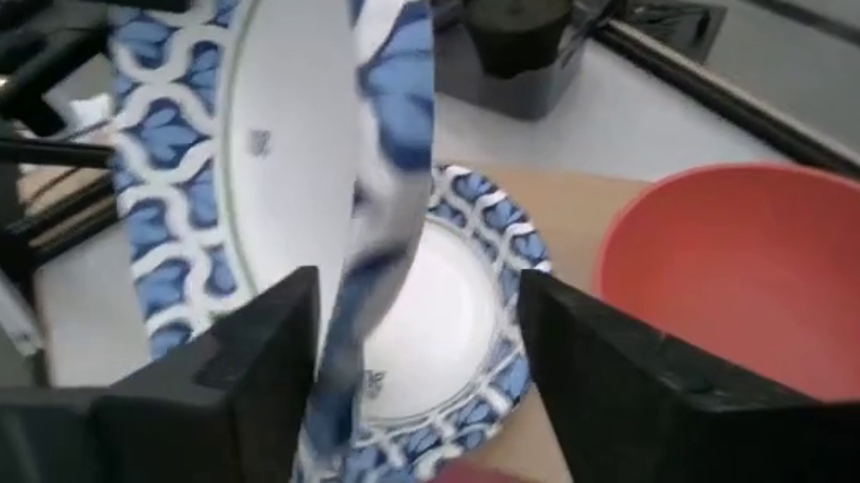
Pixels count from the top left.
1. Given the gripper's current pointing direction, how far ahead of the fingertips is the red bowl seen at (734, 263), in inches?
Approximately 5.7 inches.
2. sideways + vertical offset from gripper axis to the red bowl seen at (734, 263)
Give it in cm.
To center the red bowl seen at (734, 263) on the tool axis, the gripper moves 18.2 centimetres to the right and 6.9 centimetres down.
